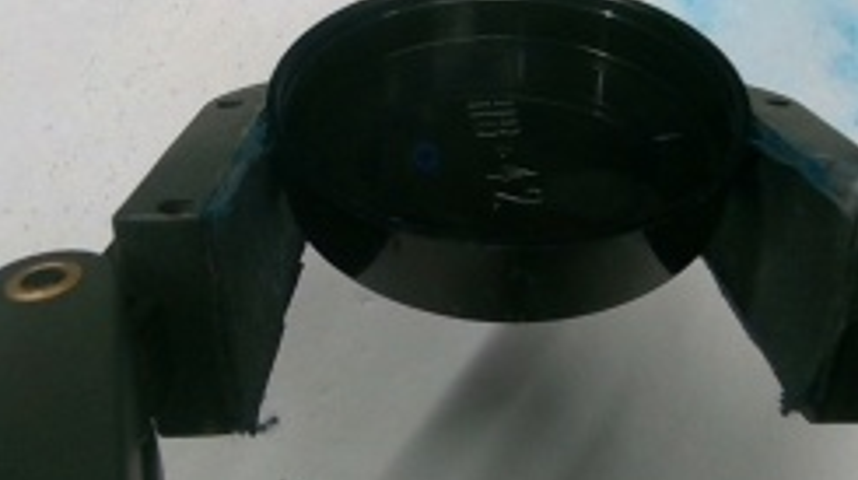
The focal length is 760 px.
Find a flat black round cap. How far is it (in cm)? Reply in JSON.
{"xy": [509, 145], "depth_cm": 9.6}
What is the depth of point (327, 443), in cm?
13.2
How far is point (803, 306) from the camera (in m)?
0.073
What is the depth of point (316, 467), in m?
0.131
